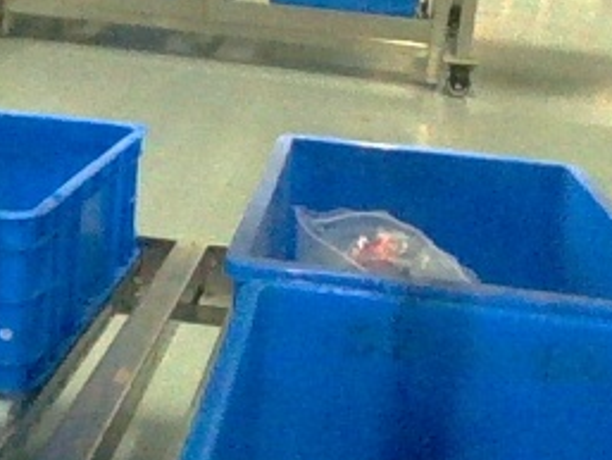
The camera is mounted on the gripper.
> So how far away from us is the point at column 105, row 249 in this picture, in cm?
Depth: 104.1 centimeters.
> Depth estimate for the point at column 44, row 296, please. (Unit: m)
Close to 0.836 meters.
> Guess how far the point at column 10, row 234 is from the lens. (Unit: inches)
That's 30.2 inches.
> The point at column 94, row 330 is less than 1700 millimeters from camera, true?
yep
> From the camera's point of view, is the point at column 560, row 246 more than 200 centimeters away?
nope
